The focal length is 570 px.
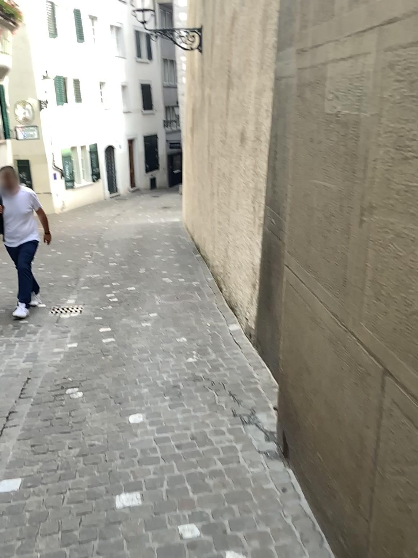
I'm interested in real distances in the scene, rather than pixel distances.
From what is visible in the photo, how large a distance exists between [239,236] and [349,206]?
308 cm

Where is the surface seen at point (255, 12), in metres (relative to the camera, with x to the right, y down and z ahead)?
(0.34, -1.95, 4.26)

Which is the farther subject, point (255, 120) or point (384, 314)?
point (255, 120)

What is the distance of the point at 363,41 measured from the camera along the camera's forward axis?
168 centimetres

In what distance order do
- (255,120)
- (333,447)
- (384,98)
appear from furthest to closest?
(255,120), (333,447), (384,98)

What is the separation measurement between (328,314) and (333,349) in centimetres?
13

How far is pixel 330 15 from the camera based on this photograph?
6.35 ft

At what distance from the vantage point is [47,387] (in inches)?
156

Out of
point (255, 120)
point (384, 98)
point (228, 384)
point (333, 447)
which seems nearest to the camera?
point (384, 98)

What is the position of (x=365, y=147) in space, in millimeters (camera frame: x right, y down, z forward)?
(452, -379, 1676)

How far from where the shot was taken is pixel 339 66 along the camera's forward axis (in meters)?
1.87

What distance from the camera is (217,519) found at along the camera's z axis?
2.33 m

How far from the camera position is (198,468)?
2731 mm

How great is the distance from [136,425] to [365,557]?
1.75 m

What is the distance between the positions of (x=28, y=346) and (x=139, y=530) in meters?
2.93

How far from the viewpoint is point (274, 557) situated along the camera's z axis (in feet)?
6.86

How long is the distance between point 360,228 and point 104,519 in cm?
161

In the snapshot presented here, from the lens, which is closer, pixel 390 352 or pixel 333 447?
pixel 390 352

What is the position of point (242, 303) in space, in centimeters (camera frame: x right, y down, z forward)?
(28, 21, 486)

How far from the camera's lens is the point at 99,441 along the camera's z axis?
309 cm

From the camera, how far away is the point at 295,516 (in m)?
2.31

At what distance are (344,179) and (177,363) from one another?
264cm
